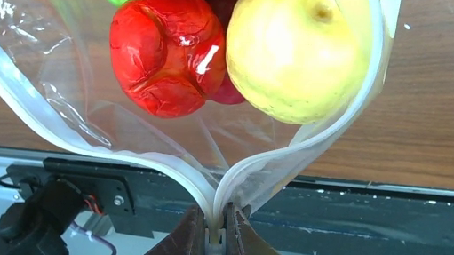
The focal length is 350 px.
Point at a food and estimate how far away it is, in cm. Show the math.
Position in the image: (298, 62)
Endpoints: (232, 81), (344, 19)
Span in pixels = sqrt((344 - 232)**2 + (81 - 19)**2) = 128 px
Physical span ~ 6.2 cm
Depth = focal length * physical span / span in pixels = 350 * 6.2 / 128 = 17.0 cm
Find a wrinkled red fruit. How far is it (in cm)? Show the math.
Position in the image: (168, 51)
Endpoints: (111, 58), (225, 54)
Span in pixels = sqrt((225 - 111)**2 + (58 - 54)**2) = 114 px
Physical span ~ 6.0 cm
Depth = focal length * physical span / span in pixels = 350 * 6.0 / 114 = 18.4 cm
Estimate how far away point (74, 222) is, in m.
0.548
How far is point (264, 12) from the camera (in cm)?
16.7
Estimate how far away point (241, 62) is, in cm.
17.8
